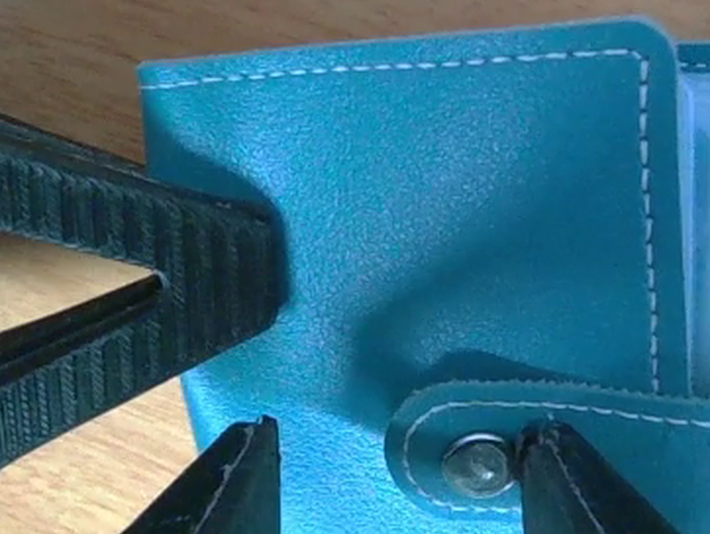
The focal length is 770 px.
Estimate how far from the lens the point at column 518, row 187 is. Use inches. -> It's 3.5 inches away.
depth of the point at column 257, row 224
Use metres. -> About 0.102 metres.
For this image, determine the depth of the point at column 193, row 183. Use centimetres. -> Approximately 10.4 centimetres.
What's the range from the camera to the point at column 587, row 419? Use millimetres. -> It's roughly 93 millimetres from the lens.
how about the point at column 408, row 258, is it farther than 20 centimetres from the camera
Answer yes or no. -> no
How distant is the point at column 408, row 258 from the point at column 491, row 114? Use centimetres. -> Best guess: 2.1 centimetres.
